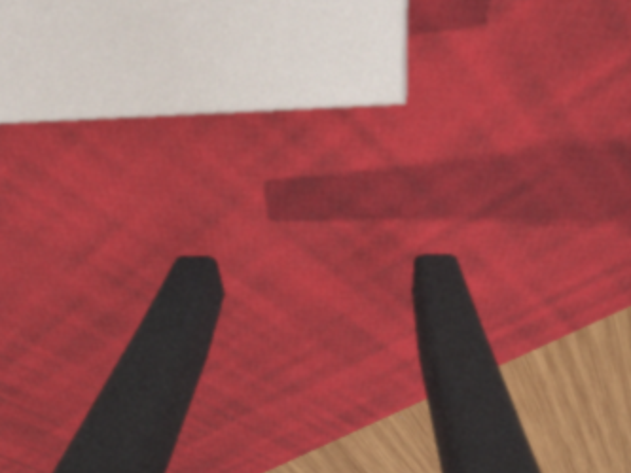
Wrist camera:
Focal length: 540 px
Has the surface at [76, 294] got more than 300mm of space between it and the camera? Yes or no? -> No
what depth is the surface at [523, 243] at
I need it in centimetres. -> About 13cm
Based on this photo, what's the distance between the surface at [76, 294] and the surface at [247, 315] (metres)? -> About 0.05m
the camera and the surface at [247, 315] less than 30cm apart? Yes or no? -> Yes
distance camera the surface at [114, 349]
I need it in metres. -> About 0.17m
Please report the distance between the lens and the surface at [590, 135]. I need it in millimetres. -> About 109mm
